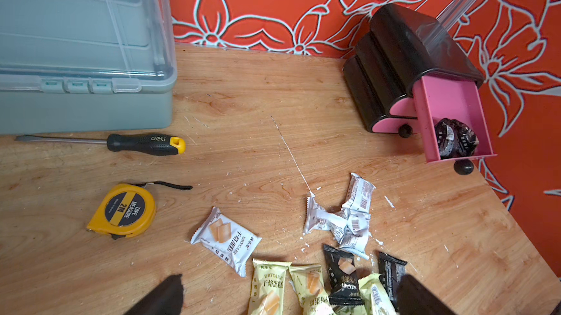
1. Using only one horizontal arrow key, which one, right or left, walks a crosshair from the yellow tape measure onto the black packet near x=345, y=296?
right
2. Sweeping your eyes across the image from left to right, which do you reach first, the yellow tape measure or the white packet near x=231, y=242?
the yellow tape measure
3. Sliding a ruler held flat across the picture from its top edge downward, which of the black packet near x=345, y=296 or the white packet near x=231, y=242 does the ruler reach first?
the white packet
